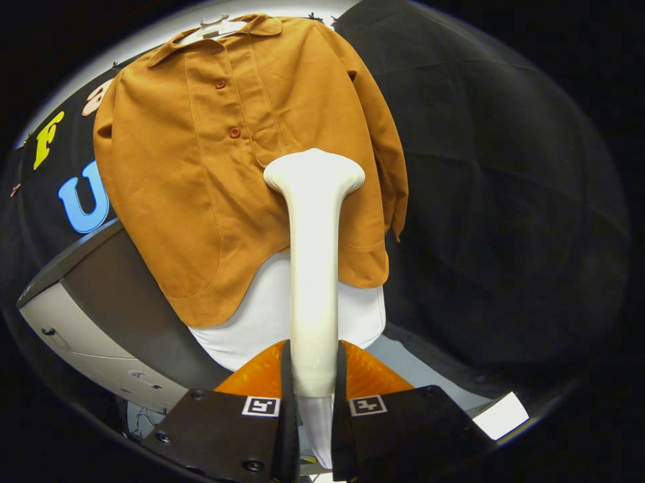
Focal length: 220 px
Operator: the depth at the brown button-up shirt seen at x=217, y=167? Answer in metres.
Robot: 0.237
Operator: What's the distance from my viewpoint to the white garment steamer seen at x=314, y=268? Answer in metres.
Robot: 0.135
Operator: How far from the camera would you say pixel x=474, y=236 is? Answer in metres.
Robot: 0.518
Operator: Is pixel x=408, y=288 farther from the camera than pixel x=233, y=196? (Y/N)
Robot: Y
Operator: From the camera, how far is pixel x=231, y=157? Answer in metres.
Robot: 0.239
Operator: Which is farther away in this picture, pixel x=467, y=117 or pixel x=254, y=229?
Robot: pixel x=467, y=117
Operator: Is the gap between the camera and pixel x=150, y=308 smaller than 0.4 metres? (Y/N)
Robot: Y
